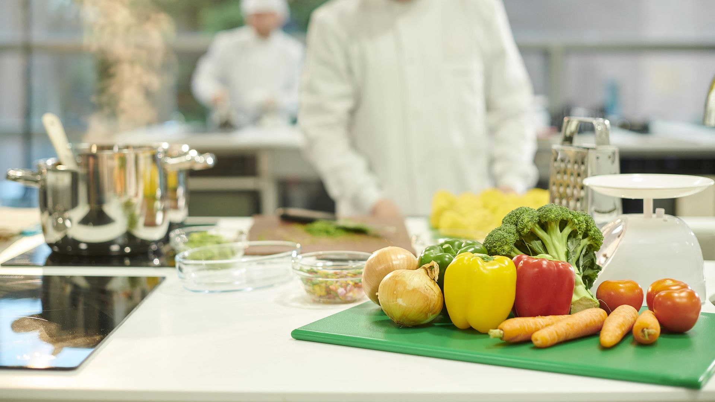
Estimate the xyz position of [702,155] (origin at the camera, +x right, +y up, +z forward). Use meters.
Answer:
(1.66, 0.22, 3.30)

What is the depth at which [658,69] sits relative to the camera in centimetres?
497

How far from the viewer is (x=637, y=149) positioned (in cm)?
326

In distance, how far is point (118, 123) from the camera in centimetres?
493

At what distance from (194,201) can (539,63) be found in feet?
8.44

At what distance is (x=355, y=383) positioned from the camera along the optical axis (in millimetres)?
759

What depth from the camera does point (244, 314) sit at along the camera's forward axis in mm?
1020

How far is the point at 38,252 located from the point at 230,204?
2184mm

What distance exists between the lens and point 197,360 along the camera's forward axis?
83 centimetres

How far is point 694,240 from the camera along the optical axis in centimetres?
105

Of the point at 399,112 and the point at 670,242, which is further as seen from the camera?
the point at 399,112

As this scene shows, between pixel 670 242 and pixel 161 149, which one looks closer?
pixel 670 242

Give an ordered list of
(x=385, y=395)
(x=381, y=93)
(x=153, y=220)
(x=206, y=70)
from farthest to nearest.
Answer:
(x=206, y=70), (x=381, y=93), (x=153, y=220), (x=385, y=395)

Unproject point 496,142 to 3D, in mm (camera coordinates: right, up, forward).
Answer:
(490, 208, 2420)

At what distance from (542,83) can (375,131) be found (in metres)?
2.52

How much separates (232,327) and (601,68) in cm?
467

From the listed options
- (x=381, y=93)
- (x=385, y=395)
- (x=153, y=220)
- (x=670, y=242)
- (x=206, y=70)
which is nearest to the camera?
(x=385, y=395)

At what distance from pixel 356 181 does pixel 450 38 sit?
23.3 inches

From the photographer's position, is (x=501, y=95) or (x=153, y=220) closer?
(x=153, y=220)

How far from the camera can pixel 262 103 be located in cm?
427

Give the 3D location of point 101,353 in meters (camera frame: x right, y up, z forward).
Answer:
(-0.32, -0.19, 0.85)

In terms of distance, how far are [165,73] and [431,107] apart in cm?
309

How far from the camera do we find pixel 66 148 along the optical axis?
4.38ft
